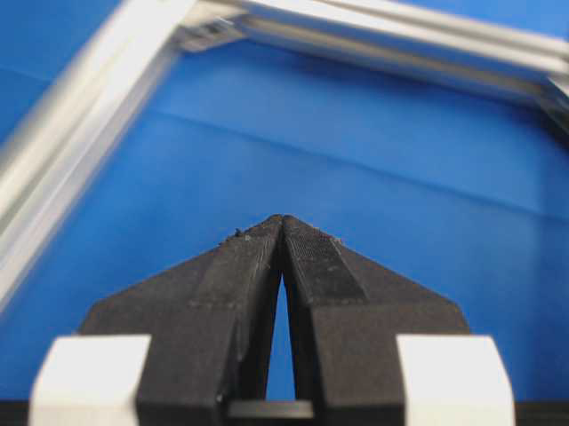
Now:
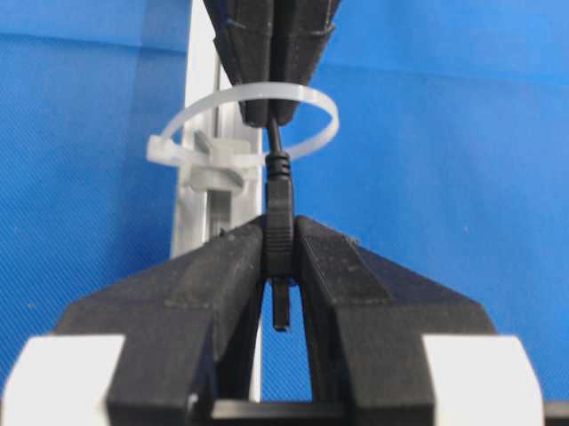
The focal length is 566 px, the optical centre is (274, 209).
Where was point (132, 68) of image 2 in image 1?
[535, 234]
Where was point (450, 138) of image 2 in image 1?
out of view
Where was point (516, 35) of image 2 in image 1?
out of view
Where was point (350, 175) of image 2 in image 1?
out of view
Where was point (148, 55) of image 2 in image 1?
[548, 223]
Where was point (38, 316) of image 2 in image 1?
out of view
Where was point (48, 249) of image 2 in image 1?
hidden
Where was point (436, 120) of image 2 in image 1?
out of view
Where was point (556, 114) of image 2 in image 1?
out of view
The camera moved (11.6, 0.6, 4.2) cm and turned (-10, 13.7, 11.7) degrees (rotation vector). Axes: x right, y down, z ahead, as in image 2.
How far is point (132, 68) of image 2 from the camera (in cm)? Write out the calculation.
In image 1: (535, 234)
Lens distortion: small
Corrected for the turn = (535, 234) rotated by (10, -13.7, -11.7) degrees = (378, 100)
Parallax in x = 378 - 132 = 246 px
Pixels from centre = 378 - 274 = 104 px
Depth = (focal length * move right - pixels from centre * move ahead) / parallax = (566 * 11.6 - 104 * 4.2) / 246 = (6565.6 - 436.8) / 246 = 6128.8 / 246 = 24.9 cm
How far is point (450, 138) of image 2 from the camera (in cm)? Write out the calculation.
In image 1: out of view, so can't triangulate
Depth ~ 25.7 cm
